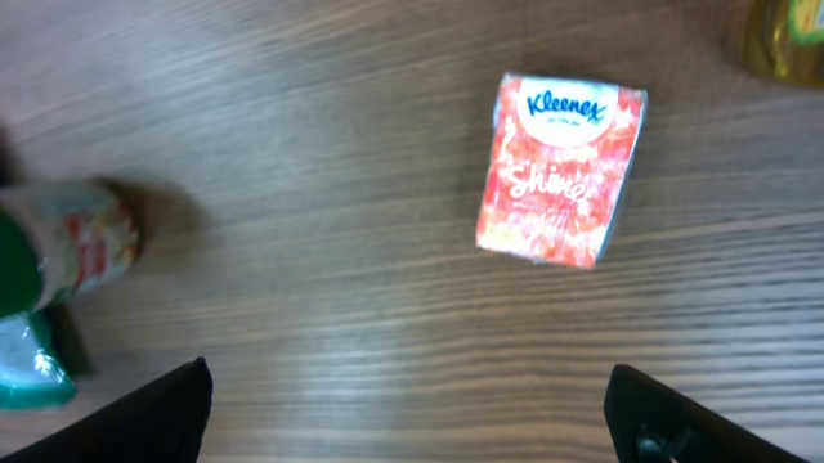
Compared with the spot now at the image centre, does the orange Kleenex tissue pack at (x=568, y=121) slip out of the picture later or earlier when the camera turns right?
Later

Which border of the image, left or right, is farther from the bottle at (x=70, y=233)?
Right

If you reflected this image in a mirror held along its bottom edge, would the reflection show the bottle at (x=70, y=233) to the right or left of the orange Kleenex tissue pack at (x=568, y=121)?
Left

